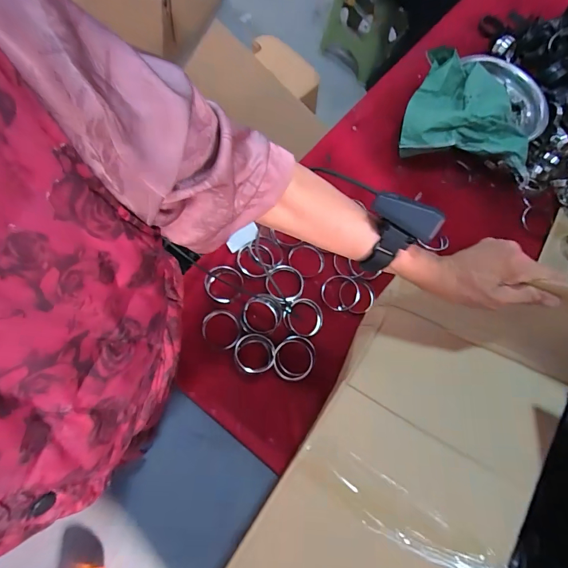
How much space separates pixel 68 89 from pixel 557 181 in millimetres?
1027

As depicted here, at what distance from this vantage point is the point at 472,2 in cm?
103.4

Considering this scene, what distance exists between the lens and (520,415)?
0.428 metres

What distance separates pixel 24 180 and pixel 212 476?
1.898ft

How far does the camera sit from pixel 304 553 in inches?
15.52

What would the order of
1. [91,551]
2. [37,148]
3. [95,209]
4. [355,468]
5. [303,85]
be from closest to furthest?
[37,148] → [95,209] → [355,468] → [91,551] → [303,85]

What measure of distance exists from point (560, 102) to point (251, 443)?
3.483 ft

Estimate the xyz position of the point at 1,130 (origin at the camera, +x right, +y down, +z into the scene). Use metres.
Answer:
(-0.115, -0.063, 0.152)

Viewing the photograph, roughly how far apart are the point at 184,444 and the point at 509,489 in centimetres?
47.6

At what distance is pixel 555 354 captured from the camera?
435 millimetres

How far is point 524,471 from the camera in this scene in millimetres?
400

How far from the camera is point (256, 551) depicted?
1.310ft

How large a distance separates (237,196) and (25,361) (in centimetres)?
21.3

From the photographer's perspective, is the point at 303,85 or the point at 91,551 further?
the point at 303,85

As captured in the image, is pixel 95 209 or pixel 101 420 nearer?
pixel 95 209

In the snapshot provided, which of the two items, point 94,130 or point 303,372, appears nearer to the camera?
point 94,130

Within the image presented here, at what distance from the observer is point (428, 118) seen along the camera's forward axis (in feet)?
2.704

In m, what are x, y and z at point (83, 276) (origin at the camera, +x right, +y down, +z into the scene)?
(-0.106, -0.004, 0.197)

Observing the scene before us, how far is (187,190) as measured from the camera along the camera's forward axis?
26.7 centimetres

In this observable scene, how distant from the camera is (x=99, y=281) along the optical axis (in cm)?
20.6

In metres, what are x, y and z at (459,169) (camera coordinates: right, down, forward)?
(0.416, -0.271, 0.886)

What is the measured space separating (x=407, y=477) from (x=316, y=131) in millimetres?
1060

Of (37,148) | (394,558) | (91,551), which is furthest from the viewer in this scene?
(91,551)
